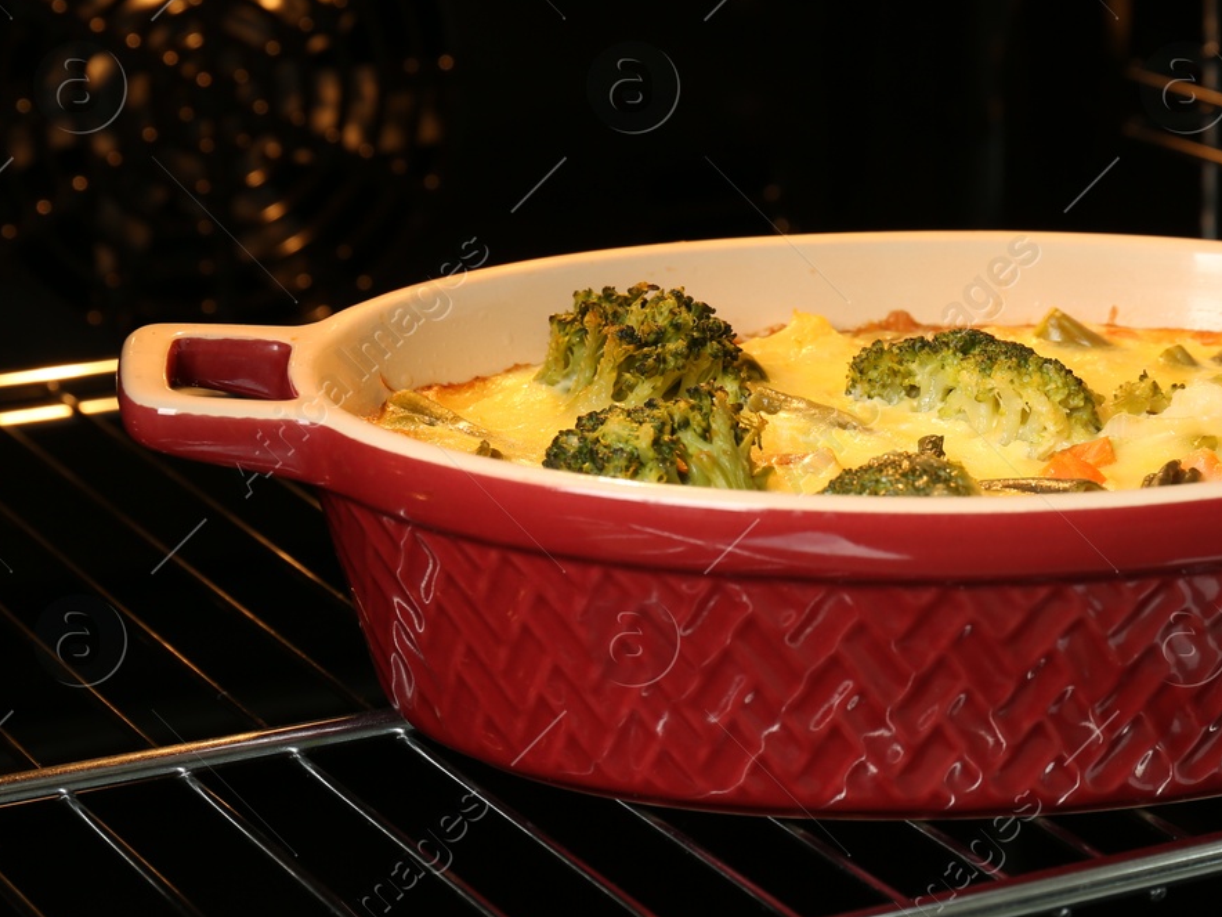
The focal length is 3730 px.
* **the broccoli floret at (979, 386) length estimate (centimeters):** 4.9
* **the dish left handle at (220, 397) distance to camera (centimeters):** 66.3
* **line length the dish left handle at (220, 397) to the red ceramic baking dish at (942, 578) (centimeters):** 14.3
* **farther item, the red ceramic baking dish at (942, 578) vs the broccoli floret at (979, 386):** broccoli floret
